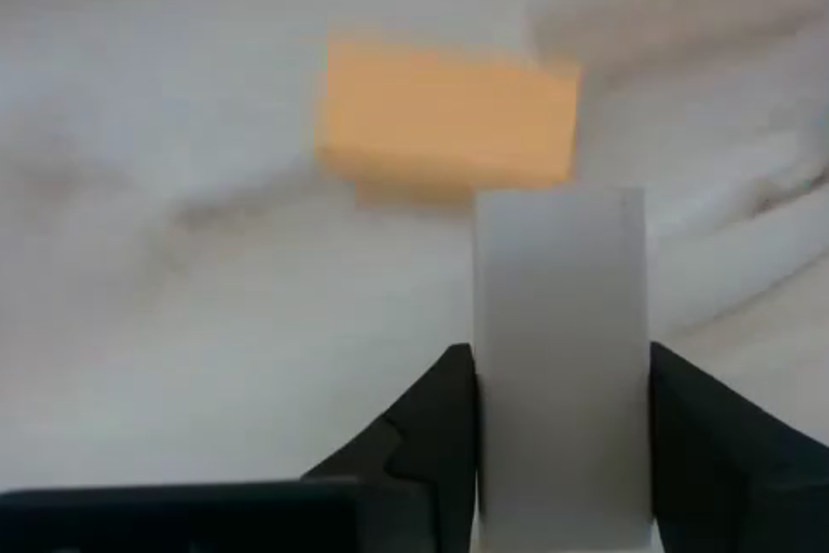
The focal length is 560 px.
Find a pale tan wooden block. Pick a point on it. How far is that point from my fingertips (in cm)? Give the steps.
Where the fingertips would meet: pixel (550, 374), depth ≈ 11.0 cm
Pale tan wooden block: pixel (447, 116), depth ≈ 13.1 cm
Ahead = object depth - fingertip depth = 13.1 - 11.0 = 2.1 cm
Right of the fingertips ≈ -2.2 cm
Down from the fingertips ≈ -5.7 cm
Straight-line distance = √(ahead² + right² + down²) = √(2.1² + (-2.2)² + (-5.7)²) = 6.5 cm
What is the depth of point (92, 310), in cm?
15.6
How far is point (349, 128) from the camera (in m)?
0.131
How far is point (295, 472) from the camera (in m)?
0.153
